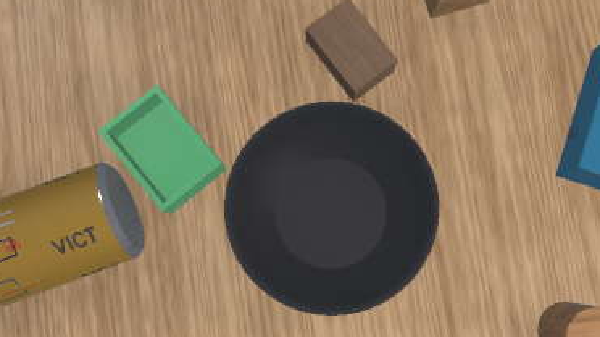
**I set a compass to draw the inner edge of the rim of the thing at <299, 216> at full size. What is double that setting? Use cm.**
14.6

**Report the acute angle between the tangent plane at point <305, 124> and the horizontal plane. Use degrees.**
64

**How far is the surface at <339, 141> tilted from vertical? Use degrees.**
39

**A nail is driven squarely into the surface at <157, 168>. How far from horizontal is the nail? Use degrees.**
89

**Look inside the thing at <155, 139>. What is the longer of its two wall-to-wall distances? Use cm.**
6.9

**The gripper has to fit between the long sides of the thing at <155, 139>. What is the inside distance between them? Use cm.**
4.8

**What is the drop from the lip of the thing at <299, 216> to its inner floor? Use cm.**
5.5

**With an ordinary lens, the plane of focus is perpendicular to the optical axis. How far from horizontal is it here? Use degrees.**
8

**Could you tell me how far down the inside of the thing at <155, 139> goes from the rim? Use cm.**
2.5

